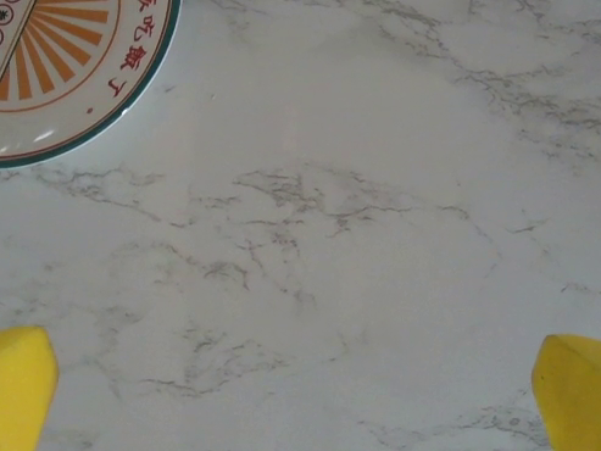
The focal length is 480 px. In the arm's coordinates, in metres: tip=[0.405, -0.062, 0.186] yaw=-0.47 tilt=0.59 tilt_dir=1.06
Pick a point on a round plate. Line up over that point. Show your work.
Round plate: pixel (39, 20)
Where the gripper would land: (288, 284)
Gap right in the picture ≈ -0.144 m
Gap up in the picture ≈ 0.148 m
Picture right, in the arm's axes = (cos(yaw), sin(yaw)) = (cos(-0.47), sin(-0.47)) = (0.892, -0.453)
Picture up, in the arm's axes = (-sin(yaw), cos(yaw)) = (0.453, 0.892)
Move = gap right × picture right + gap up × picture up = -0.144 × (0.892, -0.453) + 0.148 × (0.453, 0.892) = (-0.061, 0.197) m
Goal = tip + move = (0.405, -0.062) + (-0.061, 0.197) = (0.344, 0.135) m
Distance to move = √((-0.061)² + 0.197²) = 0.206 m
Lined up before moving (within 0.02 m)? 0.206 ≥ 0.02, so no
